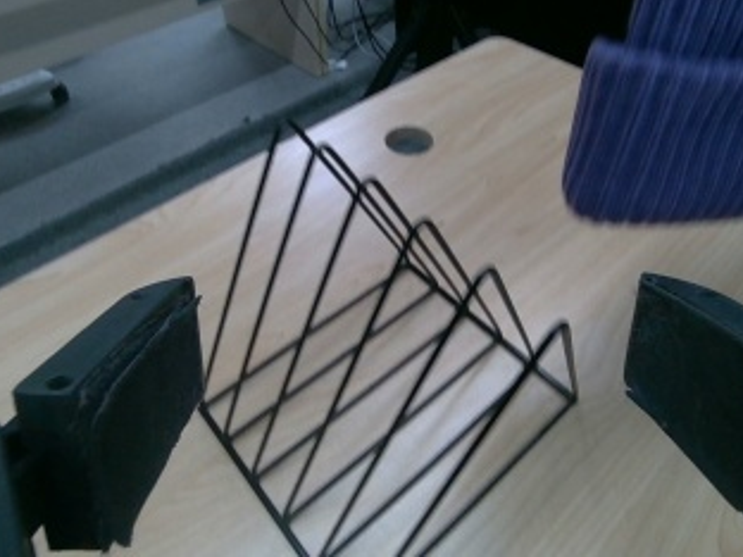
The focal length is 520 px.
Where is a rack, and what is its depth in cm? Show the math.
Position in the image: (386, 398)
Edge pixels: (231, 285), (494, 486)
Size in the image = sqrt((494 - 231)**2 + (486 - 285)**2) = 331 px
Real size ~ 23.6 cm
Depth = focal length * real size / size in the image = 520 * 23.6 / 331 = 37.1 cm
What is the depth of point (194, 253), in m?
0.429
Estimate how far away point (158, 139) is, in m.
1.533
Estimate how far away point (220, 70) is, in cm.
177.8
